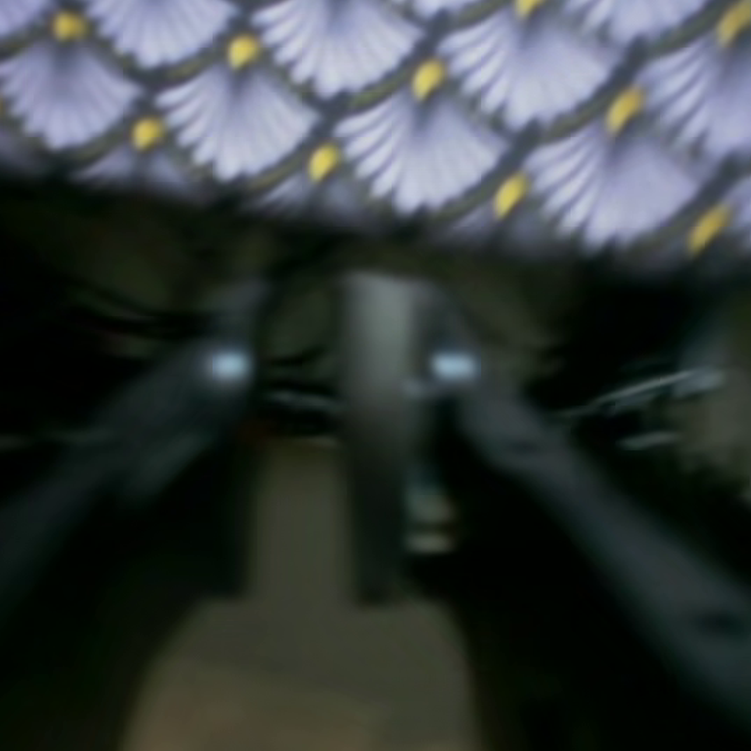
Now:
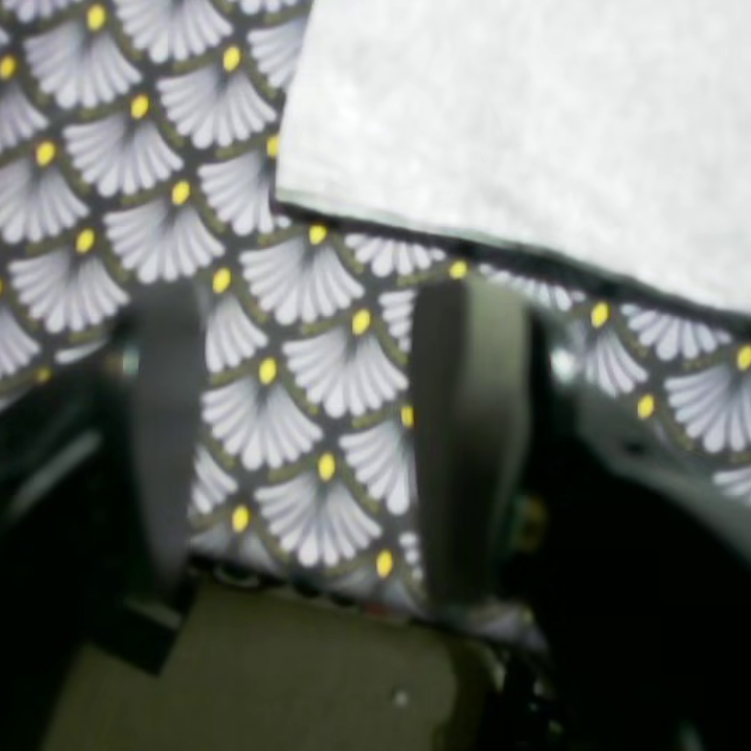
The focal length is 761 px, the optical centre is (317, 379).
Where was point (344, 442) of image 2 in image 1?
[268, 32]
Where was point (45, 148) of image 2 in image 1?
out of view
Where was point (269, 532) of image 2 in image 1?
[187, 152]
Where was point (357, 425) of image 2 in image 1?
[282, 9]
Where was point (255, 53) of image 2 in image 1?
out of view
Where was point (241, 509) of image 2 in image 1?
[151, 129]
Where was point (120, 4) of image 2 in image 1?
out of view
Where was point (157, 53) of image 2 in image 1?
out of view
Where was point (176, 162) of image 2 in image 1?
out of view
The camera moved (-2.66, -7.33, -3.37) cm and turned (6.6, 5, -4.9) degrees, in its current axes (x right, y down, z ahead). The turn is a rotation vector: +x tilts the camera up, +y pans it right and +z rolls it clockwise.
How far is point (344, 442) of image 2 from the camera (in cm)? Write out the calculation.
Match in image 1: (268, 32)
Lens distortion: small
Without the rotation = (268, 32) rotated by (-6.6, -5, 4.9) degrees = (230, 125)
Disparity in y = 125 - 442 = -317 px
Pixels from centre = 125 - 379 = -254 px
Depth = (focal length · move down - pixels from centre · move ahead) / disparity = (761 · (-7.33) - (-254) · (-3.37)) / (-317) = (-5578.13 - 855.98) / (-317) = -6434.11 / (-317) = 20.3 cm
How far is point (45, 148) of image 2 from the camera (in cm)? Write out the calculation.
Match in image 1: out of view, so can't triangulate
Estimated depth ≈ 21.0 cm
